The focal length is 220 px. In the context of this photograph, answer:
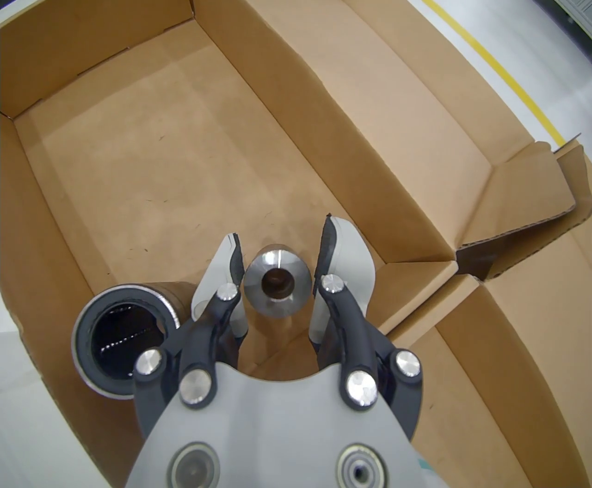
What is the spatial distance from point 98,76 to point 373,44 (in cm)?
27.9

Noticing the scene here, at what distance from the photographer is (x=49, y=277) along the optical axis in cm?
13.6

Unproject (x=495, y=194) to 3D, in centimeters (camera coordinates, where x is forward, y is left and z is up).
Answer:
(16.4, -16.4, 3.2)

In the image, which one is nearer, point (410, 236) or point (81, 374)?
point (81, 374)

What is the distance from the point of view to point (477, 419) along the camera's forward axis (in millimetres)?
167

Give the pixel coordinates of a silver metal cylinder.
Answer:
(277, 282)

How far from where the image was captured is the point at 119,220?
6.83 inches

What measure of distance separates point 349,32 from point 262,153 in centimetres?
15.3

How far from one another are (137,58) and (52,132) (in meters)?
0.104

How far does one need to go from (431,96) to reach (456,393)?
0.990ft

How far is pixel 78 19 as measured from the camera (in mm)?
154

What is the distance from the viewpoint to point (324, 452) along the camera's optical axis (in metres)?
0.046

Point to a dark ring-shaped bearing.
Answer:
[120,342]

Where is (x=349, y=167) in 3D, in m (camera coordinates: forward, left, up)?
(0.151, -0.042, 0.047)

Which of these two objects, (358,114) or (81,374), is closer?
(81,374)

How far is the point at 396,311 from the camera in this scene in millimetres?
112

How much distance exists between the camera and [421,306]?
118 millimetres

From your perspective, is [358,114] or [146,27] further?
[146,27]

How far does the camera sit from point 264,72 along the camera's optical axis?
0.556 feet
